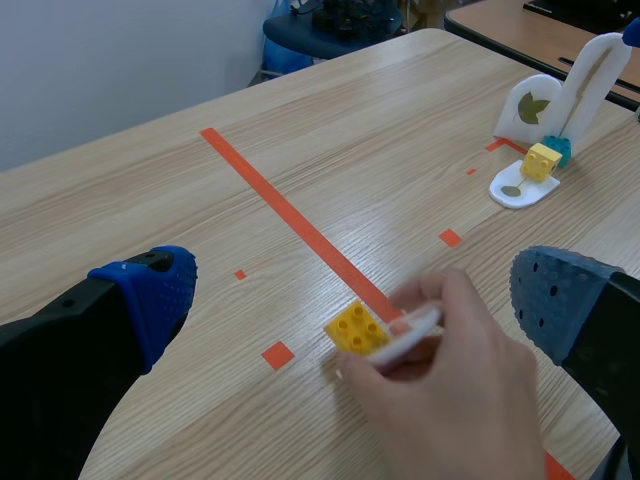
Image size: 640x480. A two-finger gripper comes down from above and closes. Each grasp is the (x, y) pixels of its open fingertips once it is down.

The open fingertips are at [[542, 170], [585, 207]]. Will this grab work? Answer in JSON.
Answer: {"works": false, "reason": "finger_hits_object"}

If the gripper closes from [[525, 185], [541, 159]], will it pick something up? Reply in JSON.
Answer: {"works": true}

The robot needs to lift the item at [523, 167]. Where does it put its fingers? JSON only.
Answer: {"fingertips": [[514, 156], [557, 189]]}

